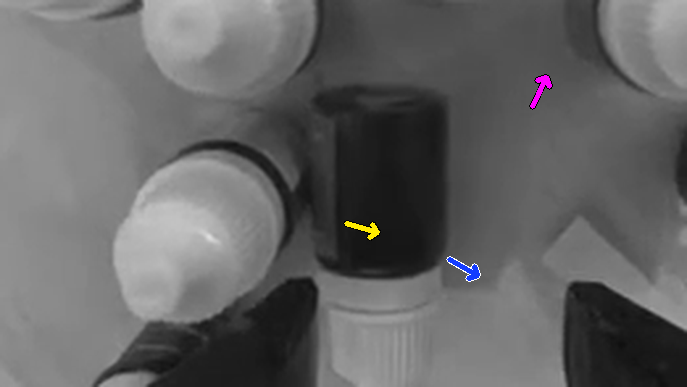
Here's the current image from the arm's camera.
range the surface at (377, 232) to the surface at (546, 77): 4 centimeters
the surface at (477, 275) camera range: 13 centimeters
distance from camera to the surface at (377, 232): 12 centimeters
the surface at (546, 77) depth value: 13 centimeters
